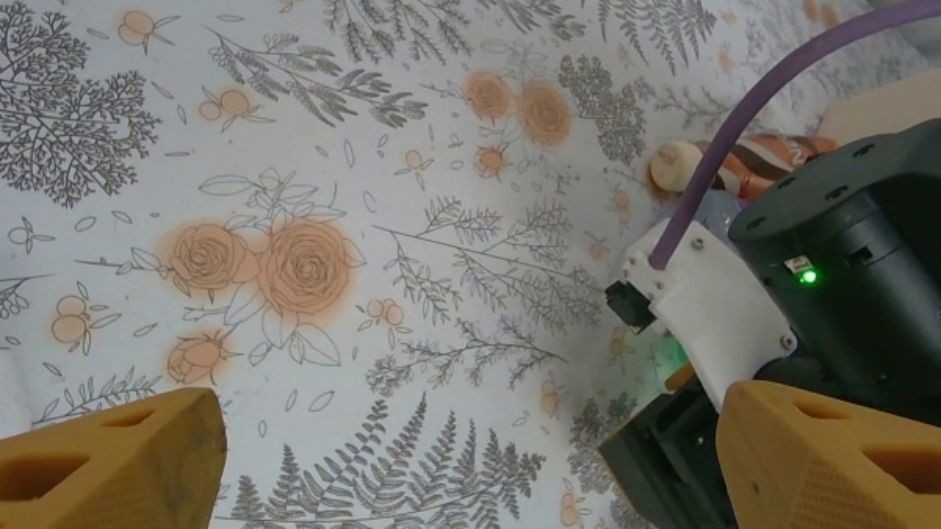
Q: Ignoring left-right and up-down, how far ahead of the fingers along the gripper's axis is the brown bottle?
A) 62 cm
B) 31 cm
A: B
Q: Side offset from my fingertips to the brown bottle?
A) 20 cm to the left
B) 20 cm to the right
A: B
